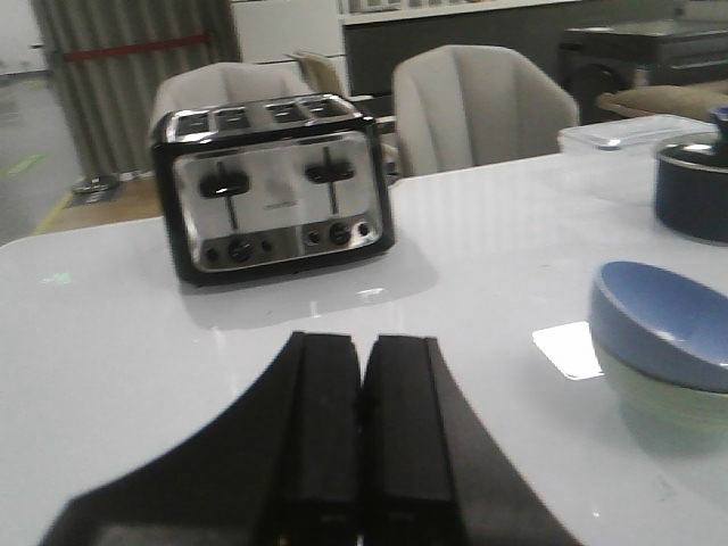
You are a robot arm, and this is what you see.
Looking through the camera, the point at (287, 389) is about 4 inches away.
Of the point at (171, 398) and the point at (553, 446), the one sitting further away is the point at (171, 398).
Weighing the point at (274, 495) against the point at (555, 157) for camera distance, the nearer is the point at (274, 495).
The distance from the camera to the point at (425, 140) is 55 inches.
From the look of it, the point at (643, 69) is 79 inches from the camera.
The straight-line distance between the point at (287, 389) and the point at (274, 495) is 1 inch.
The straight-line distance between the point at (643, 69) and the point at (171, 398) is 81 inches.
Measured point to point, the point at (553, 446) and the point at (425, 140) are 43 inches apart.
